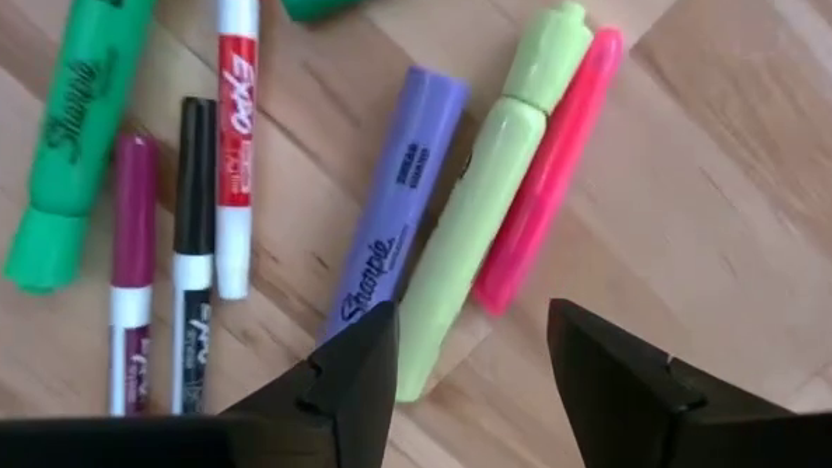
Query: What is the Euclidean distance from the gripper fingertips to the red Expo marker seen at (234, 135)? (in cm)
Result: ~8.7 cm
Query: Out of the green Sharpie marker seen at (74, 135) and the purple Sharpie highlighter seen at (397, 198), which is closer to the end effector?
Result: the purple Sharpie highlighter
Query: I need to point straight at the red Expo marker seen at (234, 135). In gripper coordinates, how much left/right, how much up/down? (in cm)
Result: left by 6.9 cm, up by 3.8 cm
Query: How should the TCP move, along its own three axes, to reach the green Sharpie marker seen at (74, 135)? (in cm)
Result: left by 11.2 cm, up by 3.9 cm, forward by 3.3 cm
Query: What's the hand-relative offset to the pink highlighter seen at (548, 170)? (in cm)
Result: right by 2.1 cm, up by 2.9 cm, forward by 3.3 cm
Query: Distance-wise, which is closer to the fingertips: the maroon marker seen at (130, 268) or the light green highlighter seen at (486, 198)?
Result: the light green highlighter
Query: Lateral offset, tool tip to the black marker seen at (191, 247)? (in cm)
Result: left by 8.4 cm
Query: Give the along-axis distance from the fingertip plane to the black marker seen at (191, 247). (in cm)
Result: ~3.1 cm
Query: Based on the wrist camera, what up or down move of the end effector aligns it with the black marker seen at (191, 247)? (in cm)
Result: up by 0.6 cm
